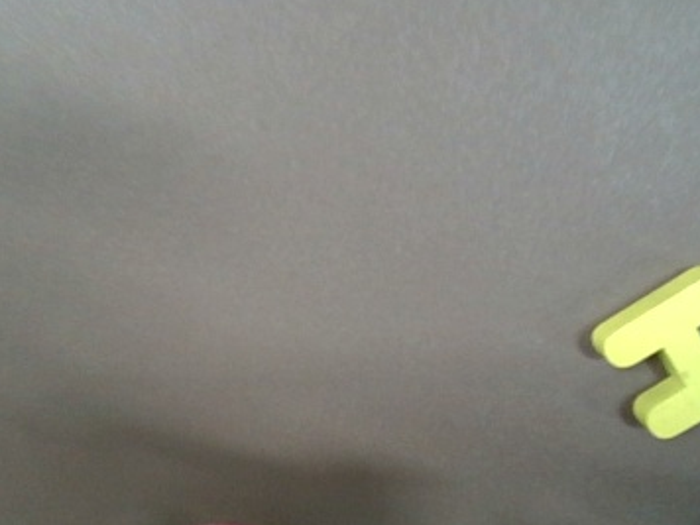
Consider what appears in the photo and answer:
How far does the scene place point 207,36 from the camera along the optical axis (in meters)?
0.163

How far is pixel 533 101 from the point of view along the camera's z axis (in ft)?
0.551

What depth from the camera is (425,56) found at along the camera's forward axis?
166 mm

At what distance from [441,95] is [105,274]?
0.276 feet

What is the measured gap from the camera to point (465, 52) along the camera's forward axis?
0.166 m

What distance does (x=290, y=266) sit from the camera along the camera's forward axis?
171 millimetres

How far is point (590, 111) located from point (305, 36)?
6.4 centimetres

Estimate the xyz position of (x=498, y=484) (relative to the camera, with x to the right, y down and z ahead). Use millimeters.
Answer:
(35, 53, 182)

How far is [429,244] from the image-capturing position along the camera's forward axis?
172mm

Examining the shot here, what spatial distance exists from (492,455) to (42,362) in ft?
0.354

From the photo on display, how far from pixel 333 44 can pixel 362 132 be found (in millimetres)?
20

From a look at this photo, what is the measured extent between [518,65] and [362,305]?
0.062 metres

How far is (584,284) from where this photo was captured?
17.5cm

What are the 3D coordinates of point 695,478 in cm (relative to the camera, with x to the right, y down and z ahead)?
(8.3, 5.2, 18.3)

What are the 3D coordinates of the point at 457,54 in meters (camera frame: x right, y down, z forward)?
(0.023, -0.044, 0.166)

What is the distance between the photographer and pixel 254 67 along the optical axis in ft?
0.539

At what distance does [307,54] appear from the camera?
0.539 feet

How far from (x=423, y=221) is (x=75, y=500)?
4.18 inches
